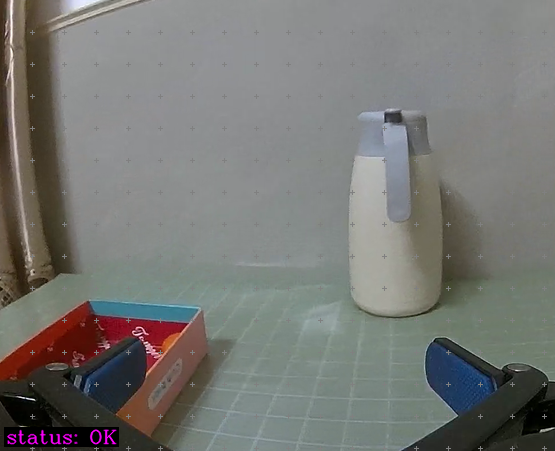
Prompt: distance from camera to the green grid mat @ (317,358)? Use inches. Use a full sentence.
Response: From where the picture was taken, the green grid mat @ (317,358) is about 18.4 inches away.

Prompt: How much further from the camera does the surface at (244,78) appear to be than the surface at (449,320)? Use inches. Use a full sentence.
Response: Behind the surface at (449,320), at a greater camera distance, sits the surface at (244,78), by 6.8 inches.

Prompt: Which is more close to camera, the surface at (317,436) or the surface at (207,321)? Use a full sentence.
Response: Of the surface at (317,436) and the surface at (207,321), the lower depth value goes to the surface at (317,436).

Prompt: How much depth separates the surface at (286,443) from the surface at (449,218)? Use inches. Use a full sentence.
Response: The front-to-back separation from the surface at (286,443) back to the surface at (449,218) is 12.4 inches.

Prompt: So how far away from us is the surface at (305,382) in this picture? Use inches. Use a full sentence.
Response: The surface at (305,382) lies at roughly 16.6 inches from the camera.

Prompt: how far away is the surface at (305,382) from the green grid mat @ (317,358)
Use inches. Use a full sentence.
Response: The Euclidean distance from the green grid mat @ (317,358) to the surface at (305,382) measures 2.0 inches.

